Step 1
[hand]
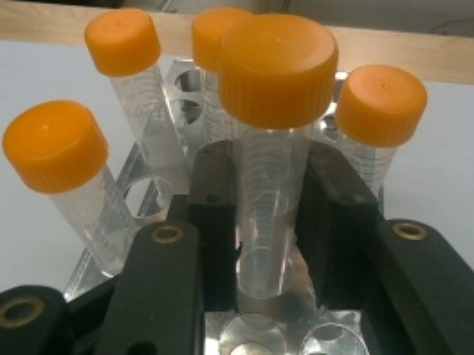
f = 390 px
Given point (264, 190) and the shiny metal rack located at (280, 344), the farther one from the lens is the shiny metal rack located at (280, 344).
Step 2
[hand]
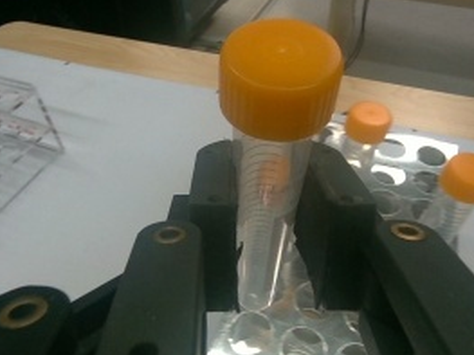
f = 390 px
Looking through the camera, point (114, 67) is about 50.2 cm away.
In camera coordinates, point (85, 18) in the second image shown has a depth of 147.4 cm.
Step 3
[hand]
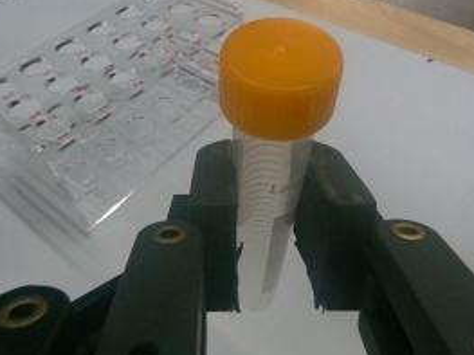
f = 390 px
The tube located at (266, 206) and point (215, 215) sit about 1.2 cm from each other.
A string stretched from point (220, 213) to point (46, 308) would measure 3.2 cm.
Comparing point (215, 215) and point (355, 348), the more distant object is point (355, 348).
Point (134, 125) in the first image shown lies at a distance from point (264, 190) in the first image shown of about 7.1 cm.
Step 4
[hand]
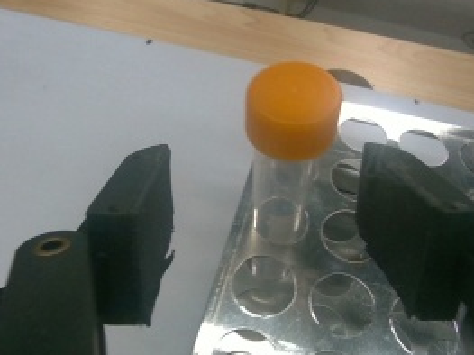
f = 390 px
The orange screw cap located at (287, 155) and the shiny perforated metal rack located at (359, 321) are 5.9 cm apart.
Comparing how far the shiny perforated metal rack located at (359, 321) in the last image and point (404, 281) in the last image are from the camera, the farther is the shiny perforated metal rack located at (359, 321) in the last image.
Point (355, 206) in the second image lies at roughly 7.6 cm from the camera.
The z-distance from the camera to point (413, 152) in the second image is 24.7 cm.
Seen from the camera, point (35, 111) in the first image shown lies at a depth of 9.1 cm.
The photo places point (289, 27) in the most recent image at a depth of 35.3 cm.
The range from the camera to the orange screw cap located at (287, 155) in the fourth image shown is 8.3 cm.
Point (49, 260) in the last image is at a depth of 6.6 cm.
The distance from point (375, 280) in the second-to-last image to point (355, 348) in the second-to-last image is 14.1 cm.
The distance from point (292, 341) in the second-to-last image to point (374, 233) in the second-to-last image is 14.0 cm.
